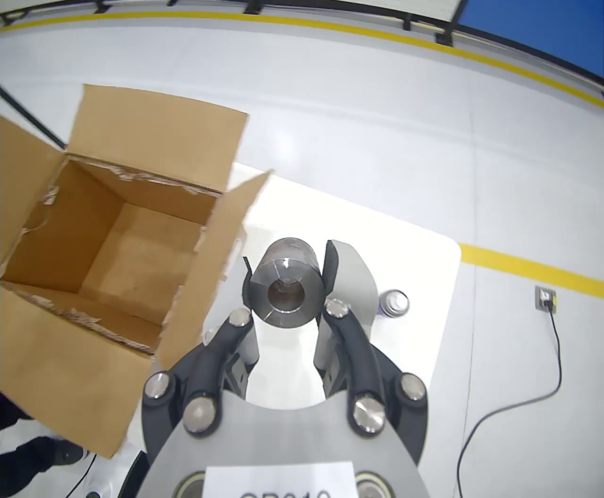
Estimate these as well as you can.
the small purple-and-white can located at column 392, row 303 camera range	33.7 cm.
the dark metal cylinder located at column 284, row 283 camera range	10.5 cm.
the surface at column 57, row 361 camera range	26.3 cm.
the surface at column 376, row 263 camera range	45.1 cm.
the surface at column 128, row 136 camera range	34.4 cm.
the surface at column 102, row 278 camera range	45.0 cm.
